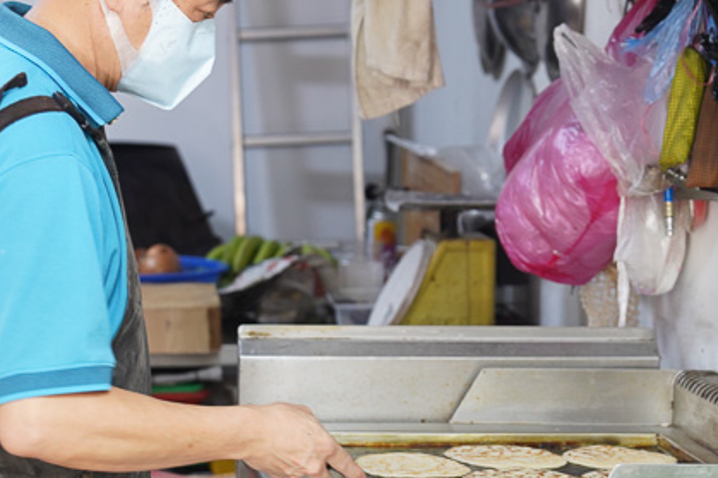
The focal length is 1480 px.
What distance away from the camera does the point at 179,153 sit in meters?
4.54

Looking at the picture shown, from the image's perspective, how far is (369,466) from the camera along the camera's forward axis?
1901 millimetres

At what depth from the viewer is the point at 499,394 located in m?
2.09

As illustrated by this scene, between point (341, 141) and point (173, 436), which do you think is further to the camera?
point (341, 141)

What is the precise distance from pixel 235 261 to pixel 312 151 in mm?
1125

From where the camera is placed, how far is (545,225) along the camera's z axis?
7.32ft

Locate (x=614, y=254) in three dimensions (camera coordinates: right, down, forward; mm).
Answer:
(379, 23, 2279)

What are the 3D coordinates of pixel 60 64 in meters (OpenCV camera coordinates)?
(-0.30, -0.18, 1.47)

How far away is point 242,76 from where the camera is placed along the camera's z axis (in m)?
4.68

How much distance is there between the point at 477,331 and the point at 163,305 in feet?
2.77

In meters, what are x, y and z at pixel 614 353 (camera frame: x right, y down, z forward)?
(0.37, 0.17, 2.19)

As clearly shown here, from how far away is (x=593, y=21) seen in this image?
9.31 feet

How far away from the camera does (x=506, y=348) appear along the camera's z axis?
2.17 metres

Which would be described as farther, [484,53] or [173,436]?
[484,53]

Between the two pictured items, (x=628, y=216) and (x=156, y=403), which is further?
(x=628, y=216)

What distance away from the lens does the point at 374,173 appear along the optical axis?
16.1 ft

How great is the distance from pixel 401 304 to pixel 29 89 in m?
1.52

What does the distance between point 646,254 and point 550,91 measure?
12.8 inches

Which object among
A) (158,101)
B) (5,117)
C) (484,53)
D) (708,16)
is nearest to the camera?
(5,117)

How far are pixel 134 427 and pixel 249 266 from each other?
2.27m

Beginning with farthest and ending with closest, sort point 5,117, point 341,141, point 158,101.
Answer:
point 341,141 > point 158,101 > point 5,117

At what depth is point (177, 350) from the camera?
2.93m

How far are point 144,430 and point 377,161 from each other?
3.59 m
